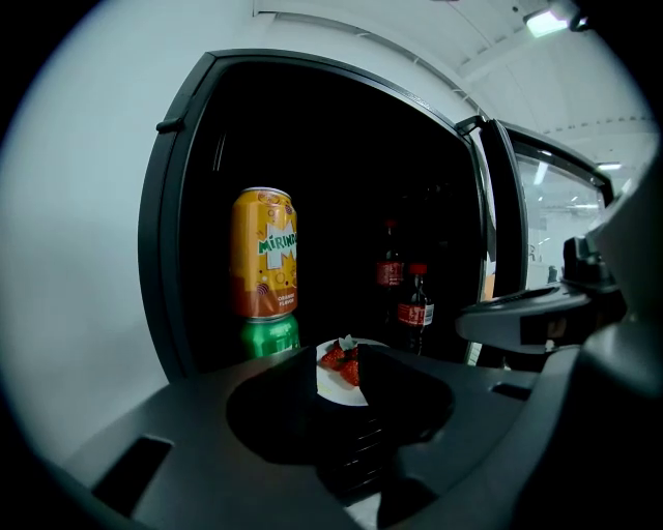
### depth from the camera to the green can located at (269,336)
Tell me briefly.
Close to 4.9 inches.

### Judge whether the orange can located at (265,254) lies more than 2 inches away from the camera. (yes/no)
yes

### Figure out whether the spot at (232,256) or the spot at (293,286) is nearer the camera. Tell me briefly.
The spot at (232,256) is closest.

